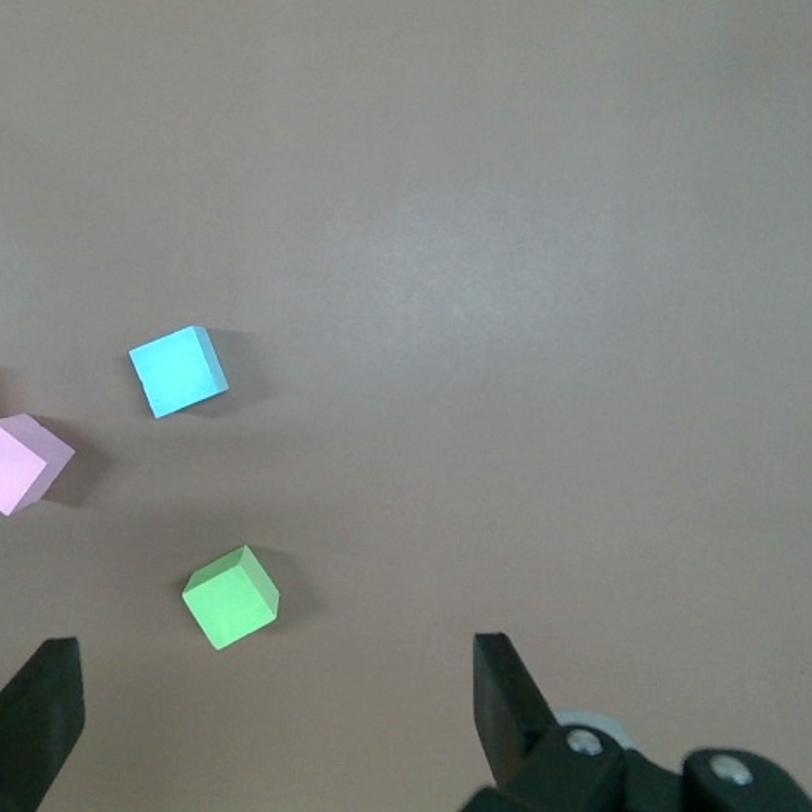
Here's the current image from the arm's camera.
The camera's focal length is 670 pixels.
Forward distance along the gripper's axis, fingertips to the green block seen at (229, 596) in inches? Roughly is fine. about 16 inches
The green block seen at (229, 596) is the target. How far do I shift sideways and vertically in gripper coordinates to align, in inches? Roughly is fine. left: 3 inches and down: 6 inches
